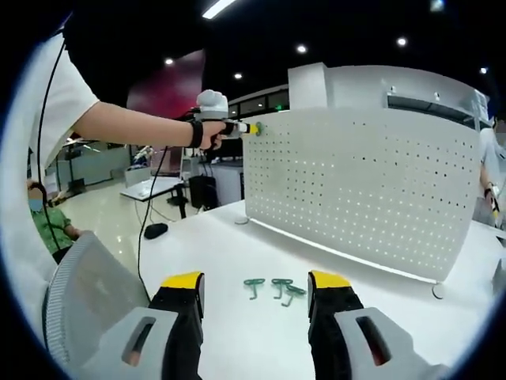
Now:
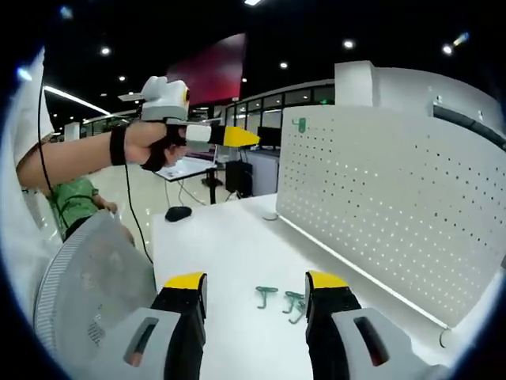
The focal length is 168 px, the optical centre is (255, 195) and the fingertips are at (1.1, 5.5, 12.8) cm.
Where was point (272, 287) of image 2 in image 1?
[259, 278]
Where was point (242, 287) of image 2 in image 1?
[231, 284]
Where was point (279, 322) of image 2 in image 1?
[271, 309]
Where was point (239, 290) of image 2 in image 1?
[229, 287]
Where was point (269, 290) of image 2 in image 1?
[257, 282]
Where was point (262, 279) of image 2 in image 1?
[249, 273]
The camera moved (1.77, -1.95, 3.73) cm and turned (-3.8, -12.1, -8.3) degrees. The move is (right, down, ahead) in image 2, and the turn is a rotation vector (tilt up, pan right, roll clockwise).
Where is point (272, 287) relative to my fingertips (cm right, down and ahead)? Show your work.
Match in image 1: (259, 278)
Lens distortion: too large to triangulate
Estimated depth: about 29.9 cm
Right of the camera: about 3.3 cm
Down from the camera: about 18.4 cm
From the fingertips = (right, down, depth) - fingertips = (3.3, 18.4, 29.9) - (1.1, 5.5, 12.8) = (2.2, 12.9, 17.1) cm
Is that point where the fingertips would close? no
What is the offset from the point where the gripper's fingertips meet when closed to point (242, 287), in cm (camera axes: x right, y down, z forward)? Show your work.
Match in image 1: (231, 284)
Lens distortion: significant, but it mostly cancels in the depth
Without the rotation = (231, 284) rotated by (3.8, 12.1, 8.3) degrees = (256, 267)
Shift in y = 267 - 287 = -20 px
Pixels from centre = 267 - 195 = 72 px
Depth = (focal length * move down - pixels from centre * move ahead) / shift = (168 * (-1.95) - 72 * 3.73) / (-20) = (-327.6 - 268.56) / (-20) = -596.16 / (-20) = 29.8 cm
Right of the camera: about -2.7 cm
Down from the camera: about 18.3 cm
From the fingertips = (right, down, depth) - fingertips = (-2.7, 18.3, 29.8) - (1.1, 5.5, 12.8) = (-3.8, 12.8, 17.0) cm
Is that point where the fingertips would close? no
